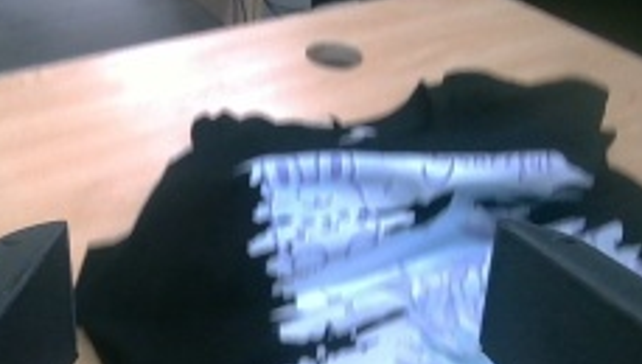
Can you tell how far the spot at (127, 348) is from the camera, in millimeters? No need to be exact. Return JSON. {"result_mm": 245}
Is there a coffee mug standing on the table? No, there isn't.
How far are the spot at (119, 200) and the shirt at (407, 309) from each other, in millimeters? No need to be exact. Return JSON. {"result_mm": 180}
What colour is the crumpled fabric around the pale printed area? Black.
How much distance separates the camera from the spot at (354, 99), in millimeters? No need to be exact. Return JSON. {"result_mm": 489}
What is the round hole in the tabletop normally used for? Passing cables through the desk.
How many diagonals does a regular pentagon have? A regular pentagon has five diagonals.
Which of the two, the spot at (368, 205) or the spot at (79, 26), is further from the camera? Return JSON. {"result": "spot at (79, 26)"}
